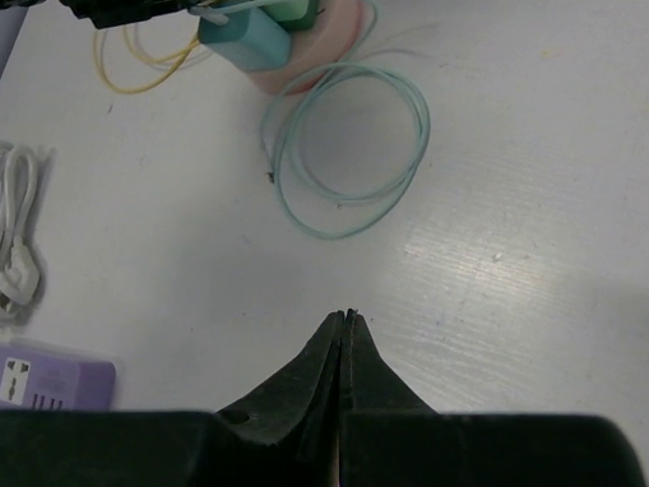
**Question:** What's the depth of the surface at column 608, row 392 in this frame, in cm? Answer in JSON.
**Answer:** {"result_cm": 22.7}

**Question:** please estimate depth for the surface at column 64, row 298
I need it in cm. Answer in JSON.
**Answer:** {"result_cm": 45.4}

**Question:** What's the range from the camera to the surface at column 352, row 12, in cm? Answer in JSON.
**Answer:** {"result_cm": 34.6}

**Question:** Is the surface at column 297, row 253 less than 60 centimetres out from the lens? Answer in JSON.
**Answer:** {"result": true}

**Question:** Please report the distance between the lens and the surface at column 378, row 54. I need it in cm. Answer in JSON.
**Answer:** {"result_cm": 34.4}

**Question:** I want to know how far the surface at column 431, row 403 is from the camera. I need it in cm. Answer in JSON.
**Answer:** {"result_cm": 26.9}

